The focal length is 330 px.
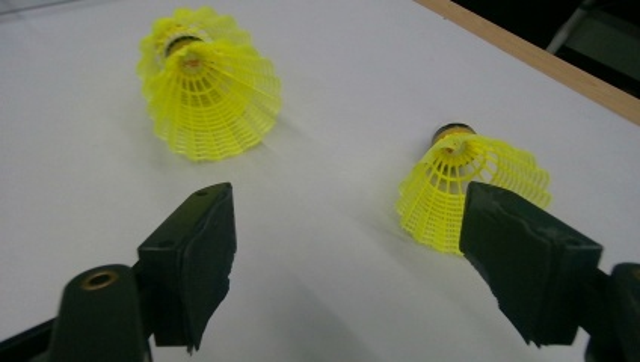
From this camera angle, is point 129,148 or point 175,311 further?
point 129,148

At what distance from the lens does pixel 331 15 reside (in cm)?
29.9

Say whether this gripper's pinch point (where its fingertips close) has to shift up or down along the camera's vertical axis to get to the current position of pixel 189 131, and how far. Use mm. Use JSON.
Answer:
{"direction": "up", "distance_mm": 33}

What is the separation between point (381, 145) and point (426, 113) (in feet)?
0.173

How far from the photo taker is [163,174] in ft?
0.559

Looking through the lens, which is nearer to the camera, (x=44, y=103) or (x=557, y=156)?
(x=44, y=103)

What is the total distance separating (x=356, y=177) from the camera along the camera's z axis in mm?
189

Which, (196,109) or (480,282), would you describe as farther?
(196,109)

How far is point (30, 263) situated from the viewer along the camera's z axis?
0.135 m

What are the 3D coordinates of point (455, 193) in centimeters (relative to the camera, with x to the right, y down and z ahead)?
(7.6, 0.7, 18.3)

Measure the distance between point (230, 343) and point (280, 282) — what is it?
3.1 cm

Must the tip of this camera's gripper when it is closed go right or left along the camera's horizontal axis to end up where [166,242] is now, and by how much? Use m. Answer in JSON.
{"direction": "left", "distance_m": 0.038}

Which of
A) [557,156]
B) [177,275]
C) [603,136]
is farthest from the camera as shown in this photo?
[603,136]

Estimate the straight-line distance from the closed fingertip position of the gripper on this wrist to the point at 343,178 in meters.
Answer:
0.075

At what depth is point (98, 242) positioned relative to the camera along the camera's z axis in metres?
0.144

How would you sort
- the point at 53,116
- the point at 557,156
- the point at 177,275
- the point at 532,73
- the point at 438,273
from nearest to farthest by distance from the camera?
the point at 177,275 → the point at 438,273 → the point at 53,116 → the point at 557,156 → the point at 532,73

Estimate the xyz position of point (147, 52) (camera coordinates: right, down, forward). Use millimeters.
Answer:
(-87, -65, 164)

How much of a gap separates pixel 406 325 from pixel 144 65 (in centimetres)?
17.6

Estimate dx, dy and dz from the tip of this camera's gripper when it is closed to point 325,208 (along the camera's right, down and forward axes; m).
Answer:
(-0.006, 0.008, 0.061)

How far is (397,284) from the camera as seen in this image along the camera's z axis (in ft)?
0.505

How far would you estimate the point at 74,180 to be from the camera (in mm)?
161

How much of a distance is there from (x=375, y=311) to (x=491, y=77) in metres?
0.231

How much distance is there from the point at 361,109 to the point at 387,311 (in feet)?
0.441

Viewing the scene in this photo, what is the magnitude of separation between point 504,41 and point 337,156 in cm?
29.1

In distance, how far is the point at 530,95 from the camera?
270mm

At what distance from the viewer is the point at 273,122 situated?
0.186m

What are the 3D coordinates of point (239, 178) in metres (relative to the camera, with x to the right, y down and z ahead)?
(-0.043, -0.001, 0.176)
